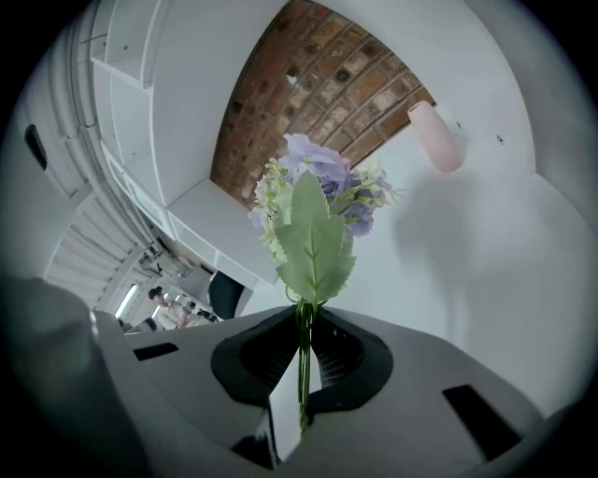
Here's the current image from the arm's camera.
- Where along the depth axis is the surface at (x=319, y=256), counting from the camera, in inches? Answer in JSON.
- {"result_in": 3.7}
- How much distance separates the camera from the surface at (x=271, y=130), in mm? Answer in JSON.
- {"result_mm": 390}
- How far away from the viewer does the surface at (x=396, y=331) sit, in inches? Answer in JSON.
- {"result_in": 2.5}
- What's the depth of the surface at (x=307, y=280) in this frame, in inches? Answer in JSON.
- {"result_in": 3.7}
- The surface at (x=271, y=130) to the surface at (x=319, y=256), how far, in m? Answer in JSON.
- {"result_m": 0.485}
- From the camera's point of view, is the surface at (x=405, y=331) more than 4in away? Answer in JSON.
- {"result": false}
